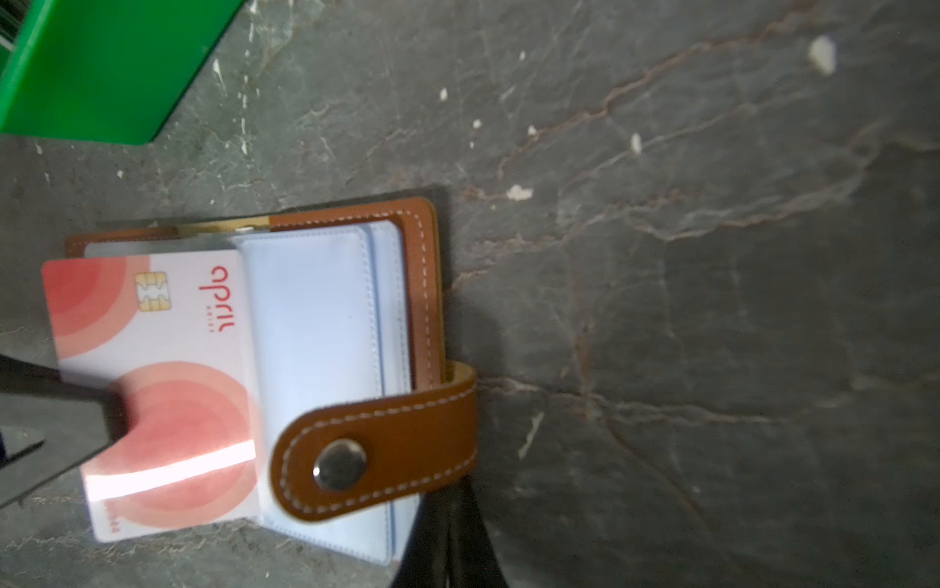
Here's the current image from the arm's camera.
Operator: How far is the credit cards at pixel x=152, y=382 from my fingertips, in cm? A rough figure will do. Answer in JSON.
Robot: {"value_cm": 10}
